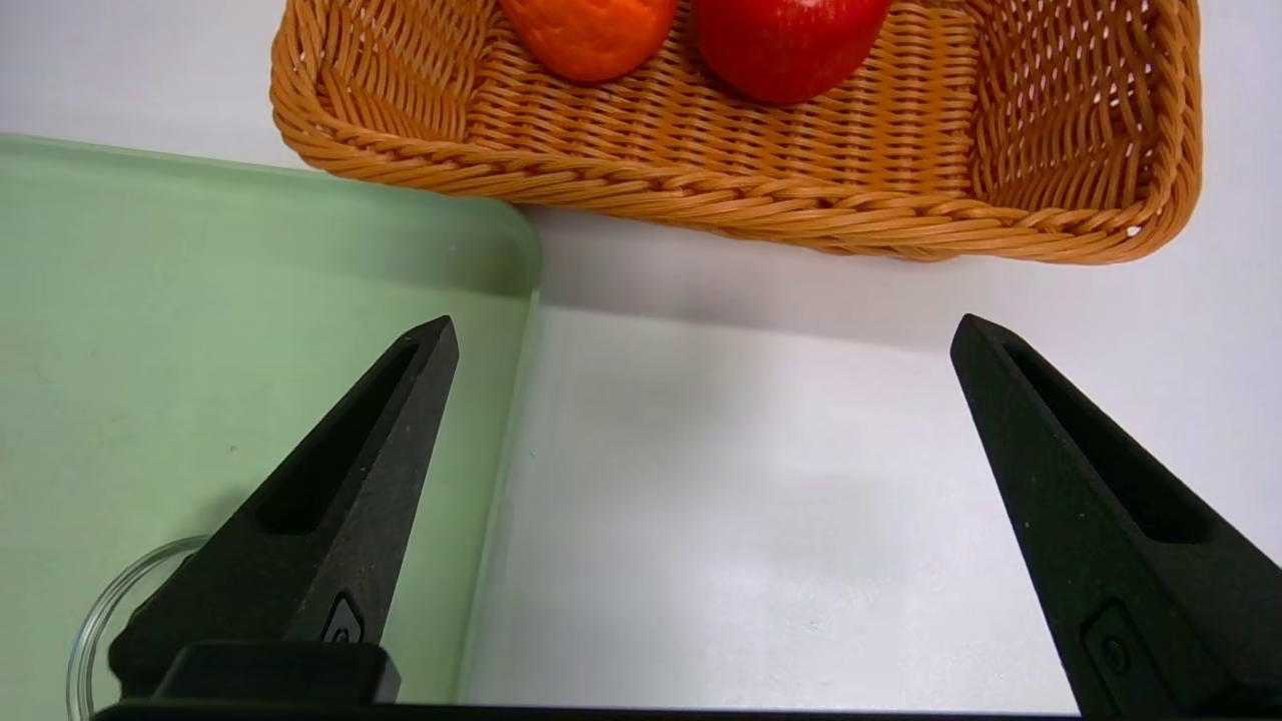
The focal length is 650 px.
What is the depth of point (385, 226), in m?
0.293
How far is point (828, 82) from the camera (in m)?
0.260
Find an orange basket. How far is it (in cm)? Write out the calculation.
Pixel: (700, 189)
Opposite edges: (280, 132), (1202, 132)
Span in pixels = 1202 - 280 = 922 px
True span ~ 28.5 cm
Distance = focal length * true span / span in pixels = 650 * 28.5 / 922 = 20.1 cm
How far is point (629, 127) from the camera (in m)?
0.284
